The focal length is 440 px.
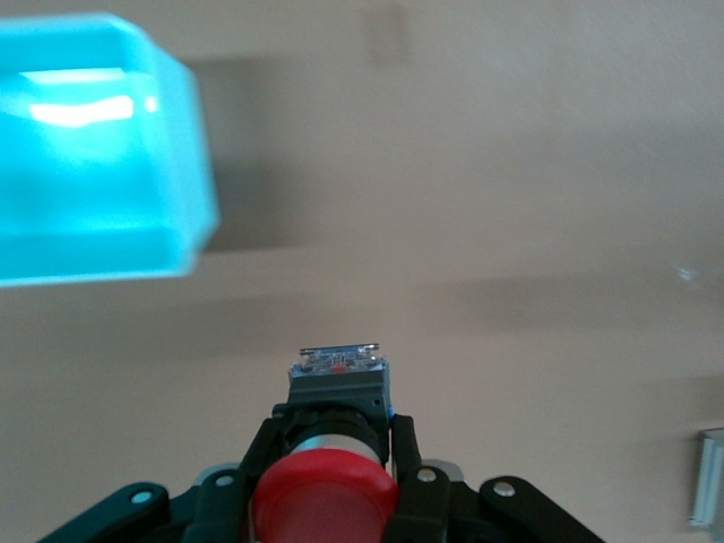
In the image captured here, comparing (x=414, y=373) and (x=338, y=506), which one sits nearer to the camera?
(x=338, y=506)

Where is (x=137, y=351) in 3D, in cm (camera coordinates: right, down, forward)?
(-16.0, 5.3, 30.6)

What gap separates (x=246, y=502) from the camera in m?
0.11

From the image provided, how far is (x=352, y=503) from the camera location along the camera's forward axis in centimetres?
10.9

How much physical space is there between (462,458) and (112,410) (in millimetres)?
268

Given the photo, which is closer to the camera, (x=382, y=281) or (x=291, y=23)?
(x=291, y=23)

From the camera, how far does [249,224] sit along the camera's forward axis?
27.6 centimetres

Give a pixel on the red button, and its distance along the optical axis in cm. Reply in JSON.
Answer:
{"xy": [329, 481], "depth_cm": 10.9}

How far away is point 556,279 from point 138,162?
0.28 metres

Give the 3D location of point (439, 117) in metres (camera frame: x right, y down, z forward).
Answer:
(0.043, -0.093, 0.256)

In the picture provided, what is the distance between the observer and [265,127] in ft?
0.84

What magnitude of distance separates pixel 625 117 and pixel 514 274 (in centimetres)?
11.3

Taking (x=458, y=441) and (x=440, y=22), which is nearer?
(x=440, y=22)

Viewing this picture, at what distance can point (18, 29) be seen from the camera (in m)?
0.21

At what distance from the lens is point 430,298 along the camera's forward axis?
29.6cm

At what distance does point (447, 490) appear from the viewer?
0.364 feet

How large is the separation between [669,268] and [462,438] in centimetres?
18.9

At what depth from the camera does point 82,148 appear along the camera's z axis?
25.9cm
